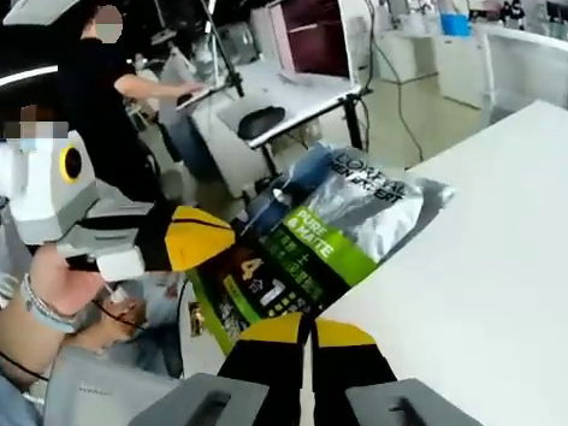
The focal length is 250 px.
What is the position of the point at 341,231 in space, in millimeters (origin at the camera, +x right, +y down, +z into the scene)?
(32, 11, 141)

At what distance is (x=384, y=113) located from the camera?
7.693ft

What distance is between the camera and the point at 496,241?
258mm

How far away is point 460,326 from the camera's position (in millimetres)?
209

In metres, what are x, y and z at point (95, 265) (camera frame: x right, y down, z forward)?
(-0.129, 0.037, 0.137)

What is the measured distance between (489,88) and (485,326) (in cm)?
104.8

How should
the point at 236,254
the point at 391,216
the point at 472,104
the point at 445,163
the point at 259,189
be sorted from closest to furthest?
the point at 391,216 → the point at 236,254 → the point at 445,163 → the point at 259,189 → the point at 472,104

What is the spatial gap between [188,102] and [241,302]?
1.201 meters

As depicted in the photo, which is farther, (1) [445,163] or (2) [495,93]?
(2) [495,93]

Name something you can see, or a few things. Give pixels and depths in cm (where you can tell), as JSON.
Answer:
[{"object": "monitor", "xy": [317, 24], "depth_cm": 43.5}, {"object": "bench", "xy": [530, 247]}, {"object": "pack", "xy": [319, 243], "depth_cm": 14.3}]

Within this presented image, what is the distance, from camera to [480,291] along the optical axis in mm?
225

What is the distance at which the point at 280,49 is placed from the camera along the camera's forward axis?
0.633 meters

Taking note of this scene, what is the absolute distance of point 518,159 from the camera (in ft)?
1.117

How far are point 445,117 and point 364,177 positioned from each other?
2.497 metres

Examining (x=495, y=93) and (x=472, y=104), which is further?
(x=472, y=104)

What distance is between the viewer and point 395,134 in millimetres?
1991

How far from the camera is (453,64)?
1844mm

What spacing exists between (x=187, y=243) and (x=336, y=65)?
482 millimetres
